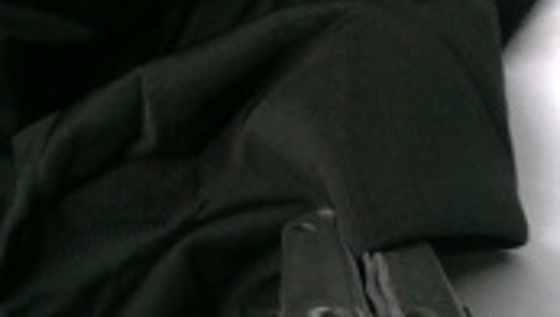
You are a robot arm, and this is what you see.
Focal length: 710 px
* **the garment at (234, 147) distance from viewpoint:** 163 mm
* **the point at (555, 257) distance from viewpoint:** 131 mm
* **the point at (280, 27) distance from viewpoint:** 155 mm
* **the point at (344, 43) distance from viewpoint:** 138 mm
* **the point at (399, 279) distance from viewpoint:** 86 mm
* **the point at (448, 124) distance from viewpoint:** 120 mm
